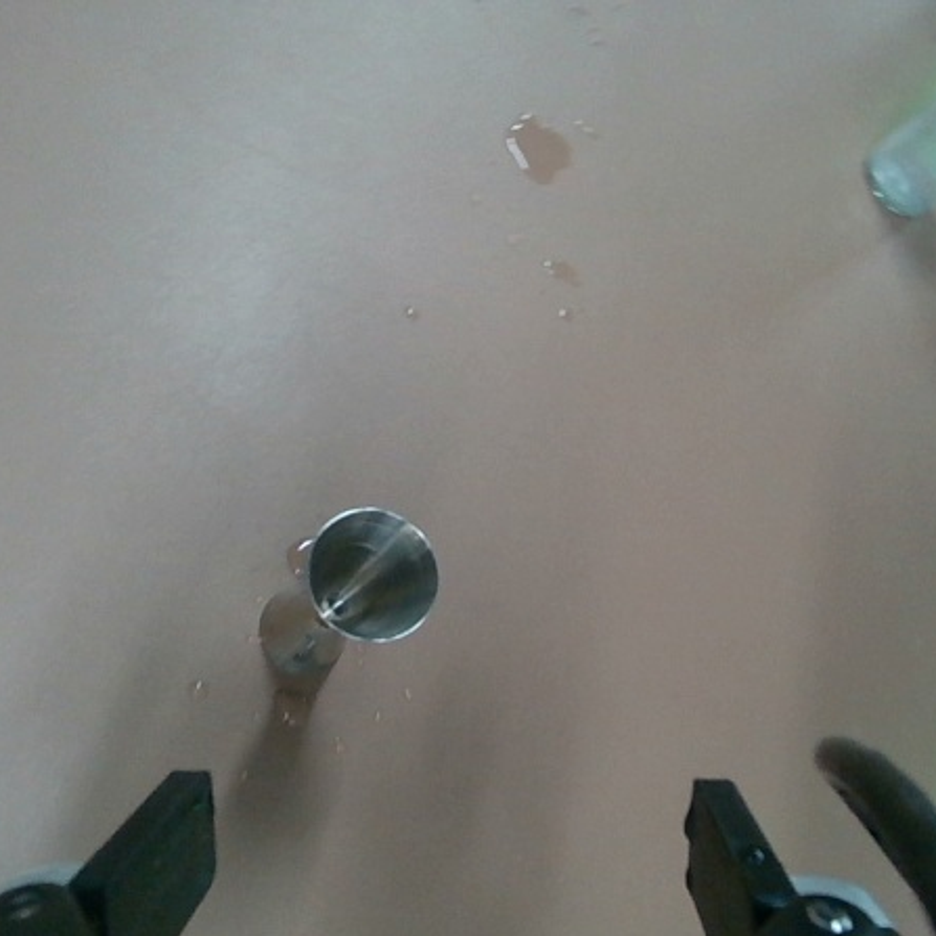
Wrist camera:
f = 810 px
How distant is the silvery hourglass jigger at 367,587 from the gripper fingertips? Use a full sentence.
The distance separating the silvery hourglass jigger at 367,587 from the fingertips is 14.1 centimeters.
